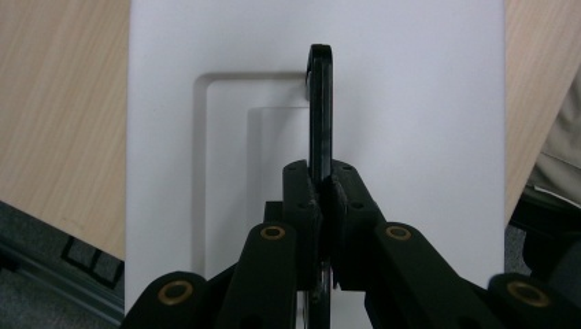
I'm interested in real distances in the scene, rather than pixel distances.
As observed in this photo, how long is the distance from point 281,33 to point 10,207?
140.8cm

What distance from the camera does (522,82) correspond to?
215mm

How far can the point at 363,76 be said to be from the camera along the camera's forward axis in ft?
0.449

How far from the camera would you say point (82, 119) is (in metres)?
0.243

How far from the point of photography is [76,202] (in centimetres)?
24.3

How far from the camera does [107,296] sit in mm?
1032

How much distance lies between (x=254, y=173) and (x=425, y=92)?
86 millimetres

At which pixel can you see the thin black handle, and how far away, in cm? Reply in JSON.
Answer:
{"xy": [319, 103], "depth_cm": 9.0}

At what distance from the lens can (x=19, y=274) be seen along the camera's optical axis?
1.071 m

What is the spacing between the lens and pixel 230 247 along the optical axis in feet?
0.450

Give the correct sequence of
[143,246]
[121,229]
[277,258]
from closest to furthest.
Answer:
1. [277,258]
2. [143,246]
3. [121,229]

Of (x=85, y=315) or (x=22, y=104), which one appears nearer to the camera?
(x=22, y=104)

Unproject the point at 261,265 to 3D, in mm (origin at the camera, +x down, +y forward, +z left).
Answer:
(21, 61, 6)

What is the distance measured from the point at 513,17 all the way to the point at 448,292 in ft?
0.811

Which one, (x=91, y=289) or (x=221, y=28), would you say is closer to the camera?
(x=221, y=28)

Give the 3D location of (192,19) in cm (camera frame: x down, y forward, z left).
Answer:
(-6.5, 13.2, 4.4)

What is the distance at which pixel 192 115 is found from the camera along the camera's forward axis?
0.132 meters
